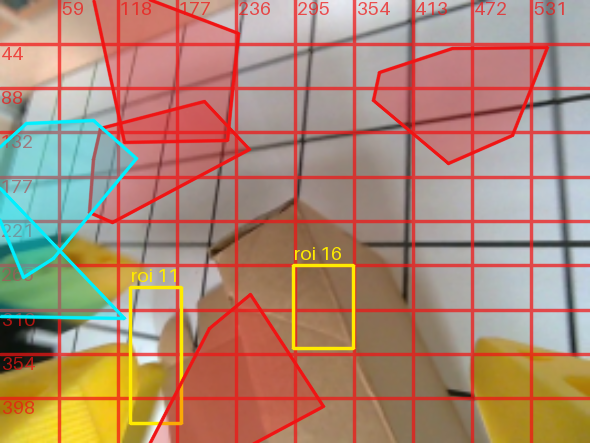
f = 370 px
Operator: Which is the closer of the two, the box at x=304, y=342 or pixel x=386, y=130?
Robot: Pretty sure it's the box at x=304, y=342.
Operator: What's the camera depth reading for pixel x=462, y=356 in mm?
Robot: Roughly 242 millimetres.
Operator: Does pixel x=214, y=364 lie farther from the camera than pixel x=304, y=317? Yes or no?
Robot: yes
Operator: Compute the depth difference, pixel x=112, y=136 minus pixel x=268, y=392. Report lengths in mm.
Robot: By about 372 millimetres.
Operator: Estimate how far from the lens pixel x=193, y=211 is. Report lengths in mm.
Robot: Maybe 399 millimetres.
